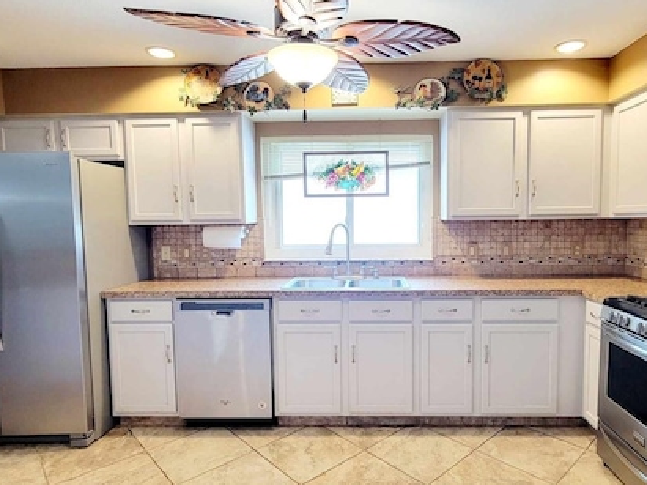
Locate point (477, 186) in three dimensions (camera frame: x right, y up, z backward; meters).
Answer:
(1.08, 0.38, -2.72)

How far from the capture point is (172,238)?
333 cm

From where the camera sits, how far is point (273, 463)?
2.31 metres

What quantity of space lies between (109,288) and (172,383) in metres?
0.75

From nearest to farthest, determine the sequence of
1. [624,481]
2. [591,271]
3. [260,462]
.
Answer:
[624,481] → [260,462] → [591,271]

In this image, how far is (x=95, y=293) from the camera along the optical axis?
273 cm

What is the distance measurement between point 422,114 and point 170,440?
278 cm

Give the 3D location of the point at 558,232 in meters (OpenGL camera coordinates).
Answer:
(1.77, 0.08, -2.90)

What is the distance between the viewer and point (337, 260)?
321 centimetres

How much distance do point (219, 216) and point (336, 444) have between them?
1.70m

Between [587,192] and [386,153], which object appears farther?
[386,153]

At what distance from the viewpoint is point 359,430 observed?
8.57ft

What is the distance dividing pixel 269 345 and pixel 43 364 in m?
1.32

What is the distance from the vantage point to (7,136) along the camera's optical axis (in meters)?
3.11

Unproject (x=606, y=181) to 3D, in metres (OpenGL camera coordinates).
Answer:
(1.92, 0.41, -2.57)

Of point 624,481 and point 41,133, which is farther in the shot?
point 41,133

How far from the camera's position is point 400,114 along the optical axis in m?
2.97

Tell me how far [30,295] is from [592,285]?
342 cm

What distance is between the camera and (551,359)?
2.42 m

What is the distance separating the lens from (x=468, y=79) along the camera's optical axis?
104 inches

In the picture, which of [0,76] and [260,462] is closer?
[260,462]

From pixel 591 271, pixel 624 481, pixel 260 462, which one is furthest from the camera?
pixel 591 271

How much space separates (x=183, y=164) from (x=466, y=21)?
2.04 metres
